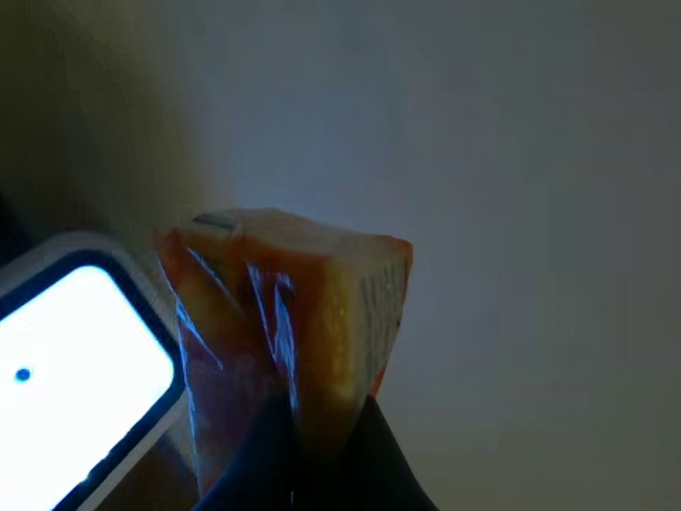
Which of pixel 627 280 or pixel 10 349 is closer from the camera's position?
pixel 10 349

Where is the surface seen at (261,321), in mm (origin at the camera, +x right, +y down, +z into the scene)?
(-16, 13, 89)

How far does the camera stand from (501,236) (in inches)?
7.00

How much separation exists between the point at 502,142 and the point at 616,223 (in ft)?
0.160

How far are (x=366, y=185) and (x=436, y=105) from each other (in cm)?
3.9

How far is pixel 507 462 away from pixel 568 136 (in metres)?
0.154

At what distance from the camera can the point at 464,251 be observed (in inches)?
7.25

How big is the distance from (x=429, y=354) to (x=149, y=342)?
0.396ft

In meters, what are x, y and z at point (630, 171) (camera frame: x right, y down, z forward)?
(0.096, -0.028, 0.158)

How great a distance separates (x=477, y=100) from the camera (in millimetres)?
159

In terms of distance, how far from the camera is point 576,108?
153 mm

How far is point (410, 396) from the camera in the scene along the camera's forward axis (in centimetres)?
22.3

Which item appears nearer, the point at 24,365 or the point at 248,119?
the point at 24,365

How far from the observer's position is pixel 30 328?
0.150 m

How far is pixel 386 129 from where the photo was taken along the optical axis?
0.171m

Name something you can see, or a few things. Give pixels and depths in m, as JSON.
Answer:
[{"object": "scanner", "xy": [24, 376], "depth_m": 0.147}, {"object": "packet", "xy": [287, 320], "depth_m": 0.083}]

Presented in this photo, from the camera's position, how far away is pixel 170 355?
192 millimetres

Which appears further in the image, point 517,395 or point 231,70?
point 517,395
